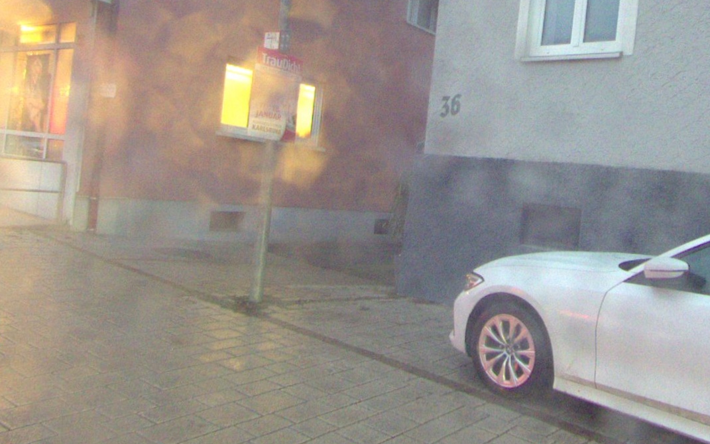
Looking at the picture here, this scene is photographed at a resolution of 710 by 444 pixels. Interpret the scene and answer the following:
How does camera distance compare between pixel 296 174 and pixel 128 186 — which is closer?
pixel 128 186

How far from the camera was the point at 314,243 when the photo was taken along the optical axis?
1376cm

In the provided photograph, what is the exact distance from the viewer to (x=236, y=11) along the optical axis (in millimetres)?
11815

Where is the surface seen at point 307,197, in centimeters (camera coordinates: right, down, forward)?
(-93, -49, 1358)

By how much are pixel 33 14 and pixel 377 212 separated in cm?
747

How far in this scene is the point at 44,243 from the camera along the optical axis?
354 inches

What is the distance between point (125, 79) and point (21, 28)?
2496 mm

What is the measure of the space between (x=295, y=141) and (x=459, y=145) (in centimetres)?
192

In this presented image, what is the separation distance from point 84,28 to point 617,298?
9.05 metres

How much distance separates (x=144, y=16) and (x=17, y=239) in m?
3.80

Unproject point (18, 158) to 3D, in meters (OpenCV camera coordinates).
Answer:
(-4.59, -0.87, 9.87)

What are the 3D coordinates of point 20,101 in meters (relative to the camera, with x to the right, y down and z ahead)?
(-5.86, -2.09, 12.60)

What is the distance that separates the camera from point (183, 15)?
11.1m

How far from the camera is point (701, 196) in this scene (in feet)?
17.5

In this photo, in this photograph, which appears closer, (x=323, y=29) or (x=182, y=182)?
(x=182, y=182)

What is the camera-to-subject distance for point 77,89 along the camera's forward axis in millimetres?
10321

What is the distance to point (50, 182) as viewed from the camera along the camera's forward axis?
10707mm

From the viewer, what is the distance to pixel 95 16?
10157mm

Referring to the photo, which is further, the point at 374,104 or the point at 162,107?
the point at 374,104

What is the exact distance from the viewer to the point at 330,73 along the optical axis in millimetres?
13644

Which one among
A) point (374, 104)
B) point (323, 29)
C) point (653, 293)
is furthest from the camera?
point (374, 104)

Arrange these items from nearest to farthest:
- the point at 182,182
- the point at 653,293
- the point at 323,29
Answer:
the point at 653,293 < the point at 182,182 < the point at 323,29

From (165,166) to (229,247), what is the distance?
1.82 m
